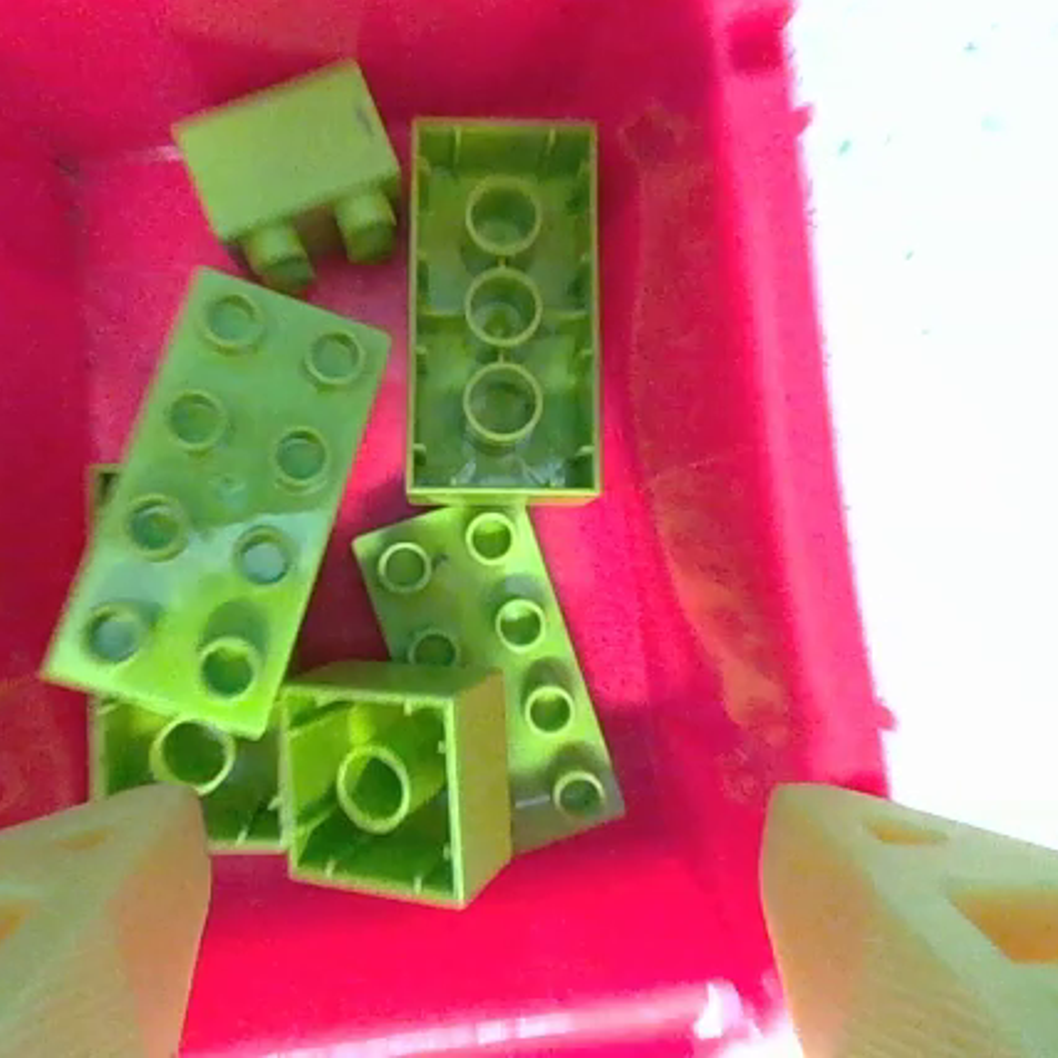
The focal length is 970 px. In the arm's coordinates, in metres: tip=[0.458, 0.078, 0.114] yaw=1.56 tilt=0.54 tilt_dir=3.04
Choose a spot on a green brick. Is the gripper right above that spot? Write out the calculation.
Green brick: at (397, 796)
Spot straight below the gripper: (464, 732)
Offset right in the image ≈ -0.010 m
Offset up in the image ≈ -0.011 m
Image right, in the arm's axes = (cos(yaw), sin(yaw)) = (cos(1.56), sin(1.56)) = (0.011, 1.000)
Image up, in the arm's axes = (-sin(yaw), cos(yaw)) = (-1.000, 0.011)
Move = offset right × image right + offset up × image up = -0.010 × (0.011, 1.000) + (-0.011) × (-1.000, 0.011) = (0.011, -0.010) m
Goal = tip + move = (0.458, 0.078) + (0.011, -0.010) = (0.469, 0.068) m
Length of the move = √(0.011² + (-0.010)²) = 0.015 m
Lined up (within 0.02 m)? 0.015 < 0.02, so yes
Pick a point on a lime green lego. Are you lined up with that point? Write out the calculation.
Lime green lego: at (506, 189)
Spot straight below the gripper: (464, 732)
Offset right in the image ≈ 0.009 m
Offset up in the image ≈ 0.089 m
Image right, in the arm's axes = (cos(yaw), sin(yaw)) = (cos(1.56), sin(1.56)) = (0.011, 1.000)
Image up, in the arm's axes = (-sin(yaw), cos(yaw)) = (-1.000, 0.011)
Move = offset right × image right + offset up × image up = 0.009 × (0.011, 1.000) + 0.089 × (-1.000, 0.011) = (-0.089, 0.010) m
Goal = tip + move = (0.458, 0.078) + (-0.089, 0.010) = (0.369, 0.088) m
Length of the move = √((-0.089)² + 0.010²) = 0.090 m
Lined up (within 0.02 m)? 0.090 ≥ 0.02, so no
